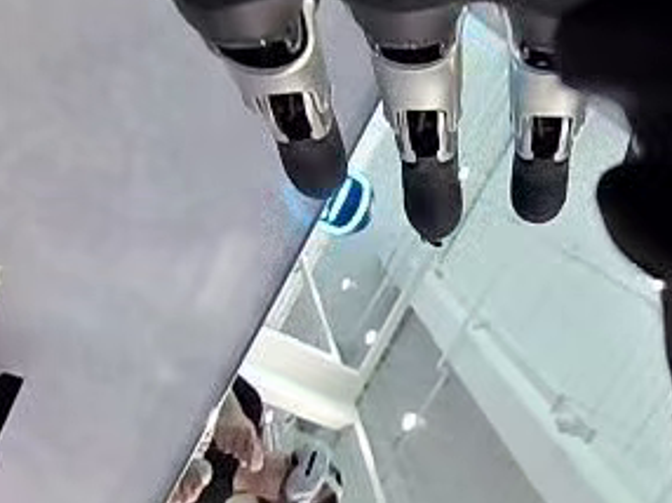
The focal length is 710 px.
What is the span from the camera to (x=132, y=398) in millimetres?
573

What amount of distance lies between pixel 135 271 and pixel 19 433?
0.144 meters

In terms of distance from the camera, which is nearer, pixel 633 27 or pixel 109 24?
pixel 633 27

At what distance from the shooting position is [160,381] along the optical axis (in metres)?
0.573

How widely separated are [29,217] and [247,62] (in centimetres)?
42.2

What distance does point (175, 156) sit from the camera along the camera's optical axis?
537 mm

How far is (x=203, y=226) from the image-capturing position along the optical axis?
0.550m

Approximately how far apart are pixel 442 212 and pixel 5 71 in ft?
1.270

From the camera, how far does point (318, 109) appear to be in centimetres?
17.4

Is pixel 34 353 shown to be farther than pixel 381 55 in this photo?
Yes

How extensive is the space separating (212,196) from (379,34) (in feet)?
1.395

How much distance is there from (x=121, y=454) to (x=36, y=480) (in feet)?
0.190

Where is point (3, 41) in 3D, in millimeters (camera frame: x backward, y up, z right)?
(-508, 123, -193)

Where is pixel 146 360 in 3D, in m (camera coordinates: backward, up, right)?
(-0.567, -0.084, -0.134)

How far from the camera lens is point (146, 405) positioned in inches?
22.65

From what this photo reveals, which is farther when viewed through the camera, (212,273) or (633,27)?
(212,273)

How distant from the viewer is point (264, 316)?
573 millimetres

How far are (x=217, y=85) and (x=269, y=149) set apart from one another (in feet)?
0.170

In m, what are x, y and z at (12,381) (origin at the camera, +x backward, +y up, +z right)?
(-0.500, -0.085, -0.196)

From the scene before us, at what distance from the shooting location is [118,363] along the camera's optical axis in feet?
1.854

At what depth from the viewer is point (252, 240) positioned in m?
0.558

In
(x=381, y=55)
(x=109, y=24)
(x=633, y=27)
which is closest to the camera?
(x=633, y=27)

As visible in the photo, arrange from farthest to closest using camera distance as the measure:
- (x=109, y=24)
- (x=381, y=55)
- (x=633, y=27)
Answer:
(x=109, y=24) > (x=381, y=55) > (x=633, y=27)
